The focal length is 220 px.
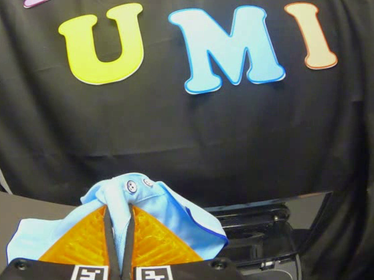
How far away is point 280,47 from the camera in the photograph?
2.119ft

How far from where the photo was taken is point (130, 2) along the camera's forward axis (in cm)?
60.4

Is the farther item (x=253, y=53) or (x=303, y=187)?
(x=303, y=187)

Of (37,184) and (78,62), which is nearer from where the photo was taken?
(78,62)

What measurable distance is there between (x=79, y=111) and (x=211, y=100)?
454 mm

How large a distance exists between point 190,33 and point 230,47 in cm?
13.2

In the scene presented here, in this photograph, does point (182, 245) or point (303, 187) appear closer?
point (182, 245)

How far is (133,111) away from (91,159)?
0.263 metres

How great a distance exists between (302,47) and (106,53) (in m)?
0.710

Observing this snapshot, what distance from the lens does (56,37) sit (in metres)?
0.618

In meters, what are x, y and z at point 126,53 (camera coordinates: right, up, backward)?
(-0.188, 0.326, -0.647)

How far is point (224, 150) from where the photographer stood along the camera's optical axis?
2.323ft

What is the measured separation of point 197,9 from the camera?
56.9 cm

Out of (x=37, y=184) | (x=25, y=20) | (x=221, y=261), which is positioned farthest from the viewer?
(x=37, y=184)

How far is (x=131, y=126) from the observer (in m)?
0.702

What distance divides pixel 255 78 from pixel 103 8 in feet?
1.955

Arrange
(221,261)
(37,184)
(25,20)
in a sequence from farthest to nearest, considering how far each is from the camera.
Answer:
(37,184)
(25,20)
(221,261)

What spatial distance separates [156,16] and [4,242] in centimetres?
80.2

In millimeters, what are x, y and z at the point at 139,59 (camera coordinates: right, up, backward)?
(-144, 298, -653)

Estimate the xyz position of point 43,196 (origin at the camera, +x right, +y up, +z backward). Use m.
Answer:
(-0.608, -0.309, -0.792)

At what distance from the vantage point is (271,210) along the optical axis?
1.014ft

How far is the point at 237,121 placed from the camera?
26.90 inches

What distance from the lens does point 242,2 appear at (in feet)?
1.974
